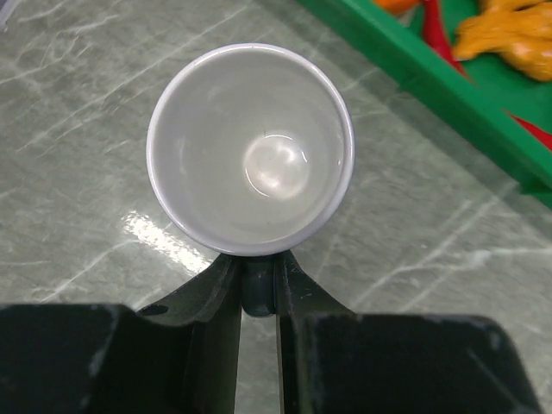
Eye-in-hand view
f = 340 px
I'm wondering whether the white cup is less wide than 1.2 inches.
no
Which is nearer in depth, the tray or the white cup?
white cup
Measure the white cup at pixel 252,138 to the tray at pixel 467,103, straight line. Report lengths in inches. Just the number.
5.8
